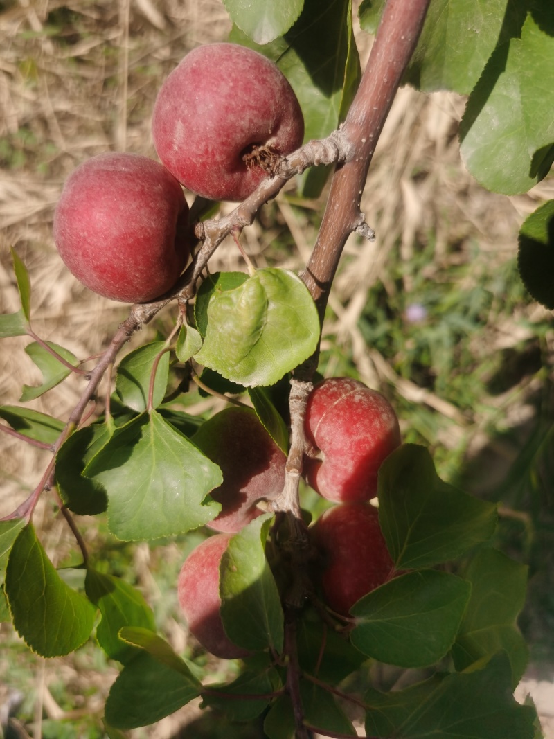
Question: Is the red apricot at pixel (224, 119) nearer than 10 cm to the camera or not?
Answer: no

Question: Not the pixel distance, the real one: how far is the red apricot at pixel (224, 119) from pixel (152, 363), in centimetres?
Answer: My estimate is 8.0 cm.

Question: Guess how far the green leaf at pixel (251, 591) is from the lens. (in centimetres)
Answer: About 24.7 cm.

